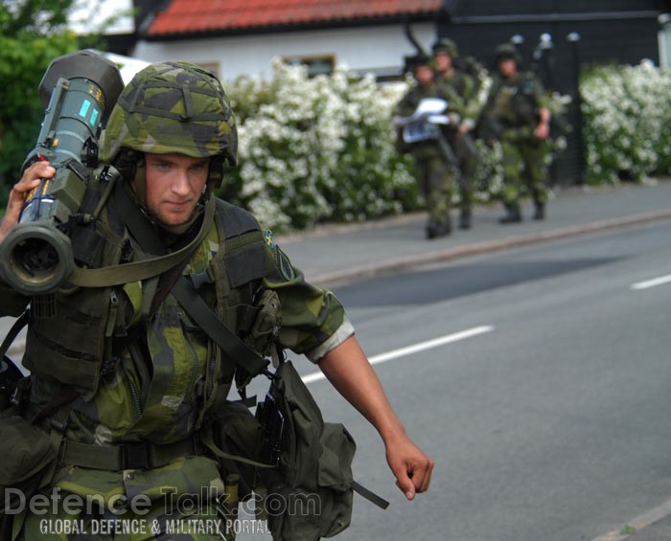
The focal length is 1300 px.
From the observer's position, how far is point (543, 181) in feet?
58.2

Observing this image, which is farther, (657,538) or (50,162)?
(657,538)

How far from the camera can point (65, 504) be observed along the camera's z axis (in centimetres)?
278

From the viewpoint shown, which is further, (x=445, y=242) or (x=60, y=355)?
(x=445, y=242)

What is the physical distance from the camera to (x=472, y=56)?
72.9ft

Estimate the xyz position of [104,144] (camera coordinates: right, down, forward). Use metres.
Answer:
(-0.51, -0.28, 2.86)

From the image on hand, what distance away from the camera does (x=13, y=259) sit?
255cm

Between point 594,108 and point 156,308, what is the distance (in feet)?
69.7

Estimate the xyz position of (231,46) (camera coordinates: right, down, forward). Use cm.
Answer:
(-185, -400, 2309)

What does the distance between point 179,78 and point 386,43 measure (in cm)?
1956

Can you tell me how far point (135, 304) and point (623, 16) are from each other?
962 inches

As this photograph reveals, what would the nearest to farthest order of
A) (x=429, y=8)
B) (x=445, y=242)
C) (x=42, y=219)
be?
(x=42, y=219) → (x=445, y=242) → (x=429, y=8)

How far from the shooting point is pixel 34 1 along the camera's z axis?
14852mm

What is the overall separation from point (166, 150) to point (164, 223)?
171mm

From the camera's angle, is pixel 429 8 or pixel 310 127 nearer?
pixel 310 127

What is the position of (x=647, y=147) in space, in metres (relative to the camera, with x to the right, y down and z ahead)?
(5.65, -2.22, 23.45)

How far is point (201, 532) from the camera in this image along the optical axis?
2795mm

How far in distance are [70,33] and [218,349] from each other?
1208 cm

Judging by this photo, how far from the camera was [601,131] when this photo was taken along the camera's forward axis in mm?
23438

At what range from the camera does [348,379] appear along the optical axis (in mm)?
3055

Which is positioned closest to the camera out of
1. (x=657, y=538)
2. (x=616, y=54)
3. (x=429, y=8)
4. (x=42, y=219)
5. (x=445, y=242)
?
(x=42, y=219)

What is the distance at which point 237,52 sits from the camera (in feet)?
75.7

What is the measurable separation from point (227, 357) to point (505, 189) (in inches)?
571
